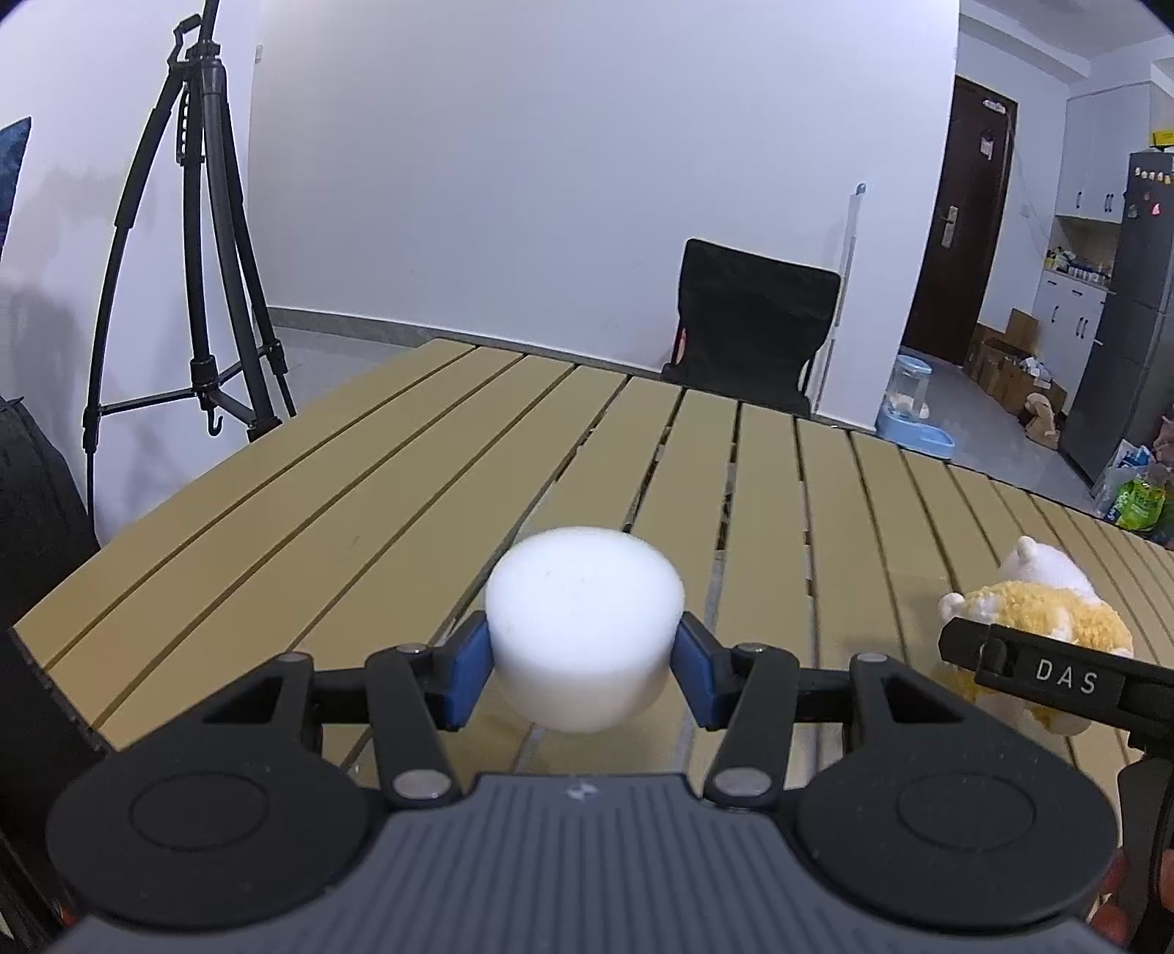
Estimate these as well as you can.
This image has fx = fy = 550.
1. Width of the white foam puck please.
approximately 4.6 centimeters
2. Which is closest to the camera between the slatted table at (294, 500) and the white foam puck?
the white foam puck
